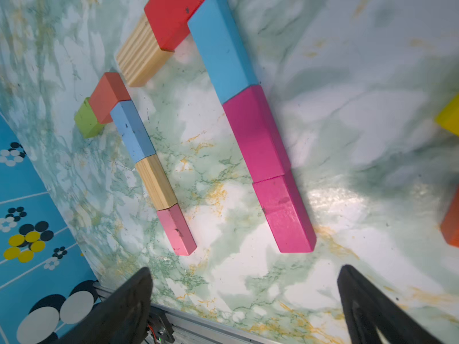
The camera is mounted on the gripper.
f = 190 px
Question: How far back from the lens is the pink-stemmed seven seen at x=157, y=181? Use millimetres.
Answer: 218 millimetres.

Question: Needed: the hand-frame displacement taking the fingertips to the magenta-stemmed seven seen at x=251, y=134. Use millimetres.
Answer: Right by 7 millimetres, then up by 47 millimetres, then forward by 69 millimetres.

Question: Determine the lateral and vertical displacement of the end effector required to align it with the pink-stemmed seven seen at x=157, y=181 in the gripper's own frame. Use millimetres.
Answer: Left by 95 millimetres, then down by 22 millimetres.

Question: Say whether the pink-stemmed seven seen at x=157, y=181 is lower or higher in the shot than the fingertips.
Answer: Higher.

